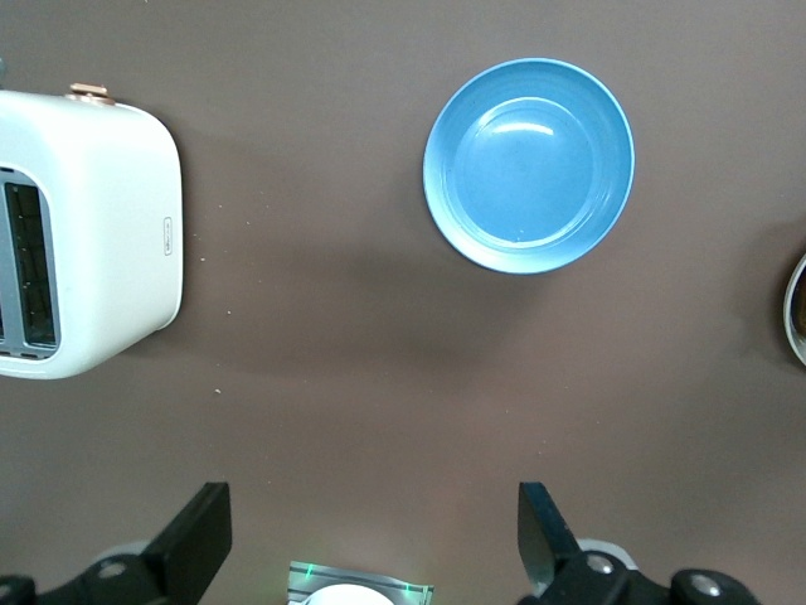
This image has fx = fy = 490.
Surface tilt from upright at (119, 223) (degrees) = 1
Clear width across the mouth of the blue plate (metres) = 0.183
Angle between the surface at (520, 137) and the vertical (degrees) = 89
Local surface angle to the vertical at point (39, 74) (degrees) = 90
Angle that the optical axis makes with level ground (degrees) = 73
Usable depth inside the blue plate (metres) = 0.022
